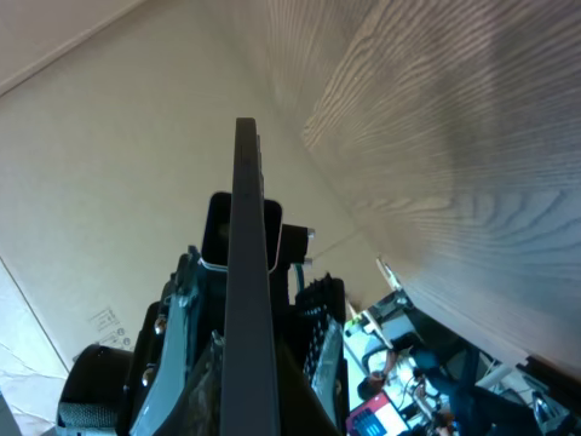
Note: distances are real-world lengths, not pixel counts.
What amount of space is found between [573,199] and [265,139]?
2.142ft

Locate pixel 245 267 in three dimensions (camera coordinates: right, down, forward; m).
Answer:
(-0.010, 0.011, 0.086)

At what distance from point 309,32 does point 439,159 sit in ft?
0.633

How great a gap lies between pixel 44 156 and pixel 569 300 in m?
0.900

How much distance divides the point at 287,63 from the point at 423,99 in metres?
0.297

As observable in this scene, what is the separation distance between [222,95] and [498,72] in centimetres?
68.0

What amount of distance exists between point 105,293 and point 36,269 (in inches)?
6.24

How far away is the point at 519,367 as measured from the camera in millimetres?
441

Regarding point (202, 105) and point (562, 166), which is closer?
point (562, 166)

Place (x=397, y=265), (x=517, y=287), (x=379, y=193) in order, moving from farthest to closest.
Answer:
(x=397, y=265), (x=379, y=193), (x=517, y=287)

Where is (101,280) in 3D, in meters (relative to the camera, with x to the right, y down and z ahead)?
(-0.405, 0.133, 0.811)

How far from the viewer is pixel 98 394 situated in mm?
219

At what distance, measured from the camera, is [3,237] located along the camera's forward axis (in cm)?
79.6

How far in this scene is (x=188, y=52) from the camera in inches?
32.02

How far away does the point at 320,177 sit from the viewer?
0.828 meters

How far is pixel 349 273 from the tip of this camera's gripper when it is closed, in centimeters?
75.1

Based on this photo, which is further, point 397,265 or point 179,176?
point 179,176

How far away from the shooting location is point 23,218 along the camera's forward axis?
0.797m

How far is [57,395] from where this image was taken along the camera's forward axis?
0.811 m

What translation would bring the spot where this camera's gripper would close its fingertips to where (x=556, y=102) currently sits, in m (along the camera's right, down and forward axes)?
(0.135, -0.090, 0.102)

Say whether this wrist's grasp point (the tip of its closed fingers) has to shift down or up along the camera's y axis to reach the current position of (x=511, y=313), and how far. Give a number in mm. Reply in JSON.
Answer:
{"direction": "down", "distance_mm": 57}

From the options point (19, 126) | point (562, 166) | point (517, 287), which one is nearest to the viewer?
point (562, 166)

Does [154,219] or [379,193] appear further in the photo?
[154,219]

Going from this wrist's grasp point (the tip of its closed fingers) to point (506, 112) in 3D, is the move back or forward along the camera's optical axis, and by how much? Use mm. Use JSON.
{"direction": "forward", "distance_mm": 136}

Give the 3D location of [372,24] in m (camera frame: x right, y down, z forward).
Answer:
(0.060, -0.144, 0.295)

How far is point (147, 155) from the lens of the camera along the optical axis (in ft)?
2.663

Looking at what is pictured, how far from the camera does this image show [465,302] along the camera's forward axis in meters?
0.494
